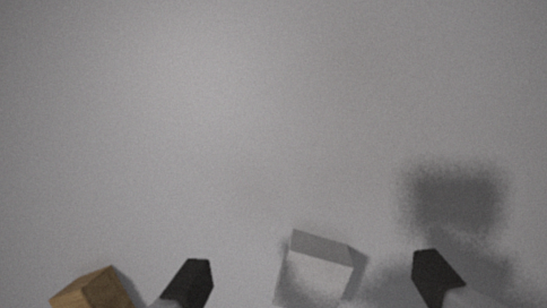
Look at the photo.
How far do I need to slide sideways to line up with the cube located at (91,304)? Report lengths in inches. The side-to-side move that centers the gripper on the cube located at (91,304) is 5.3 inches to the left.
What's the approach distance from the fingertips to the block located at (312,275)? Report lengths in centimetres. Counting only the direction the gripper points, the block located at (312,275) is ahead of the jaw tips by 3.7 centimetres.
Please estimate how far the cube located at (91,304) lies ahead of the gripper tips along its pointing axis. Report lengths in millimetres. The approach depth from the fingertips to the cube located at (91,304) is about 33 millimetres.
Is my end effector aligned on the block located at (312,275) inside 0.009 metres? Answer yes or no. No
